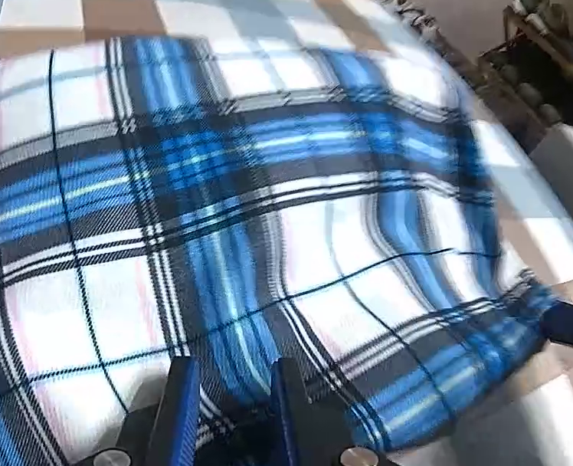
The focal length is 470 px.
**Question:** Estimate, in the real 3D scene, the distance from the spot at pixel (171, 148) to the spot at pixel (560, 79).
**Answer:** 52.3 inches

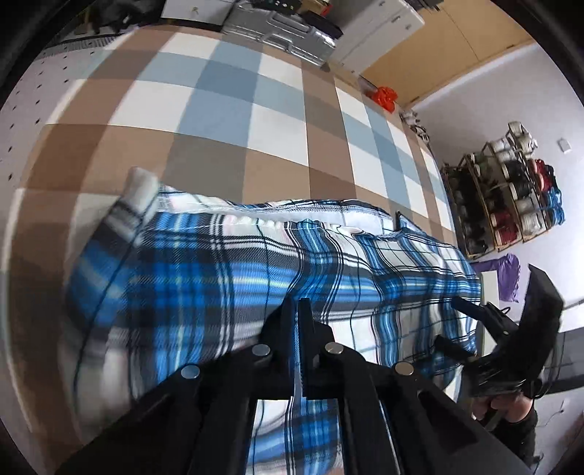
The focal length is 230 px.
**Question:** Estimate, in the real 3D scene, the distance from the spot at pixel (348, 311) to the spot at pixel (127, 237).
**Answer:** 5.3 inches

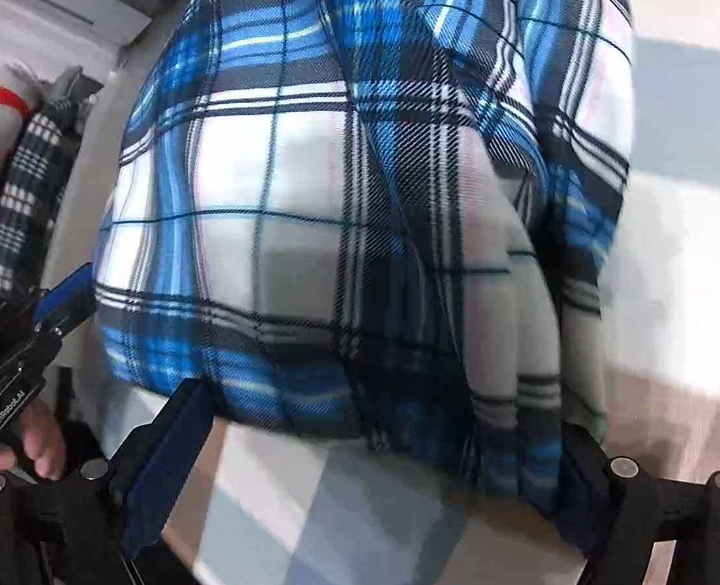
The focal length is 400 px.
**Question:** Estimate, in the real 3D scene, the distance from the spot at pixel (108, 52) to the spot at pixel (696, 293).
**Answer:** 118.3 inches

